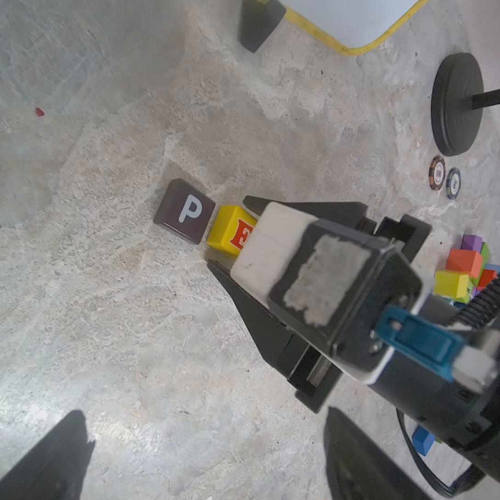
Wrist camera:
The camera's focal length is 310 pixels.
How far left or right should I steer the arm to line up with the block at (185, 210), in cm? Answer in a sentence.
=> To be in line with the block at (185, 210), the fingertips should slide 1.4cm left.
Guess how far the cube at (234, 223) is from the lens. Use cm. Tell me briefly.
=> The cube at (234, 223) is at a depth of 20.6cm.
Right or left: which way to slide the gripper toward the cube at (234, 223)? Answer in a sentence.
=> With respect to the fingers, the cube at (234, 223) is located on the right.
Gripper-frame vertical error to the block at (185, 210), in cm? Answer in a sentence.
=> In the tool frame, the up-or-down offset from the tool line to the block at (185, 210) is 2.0cm up.
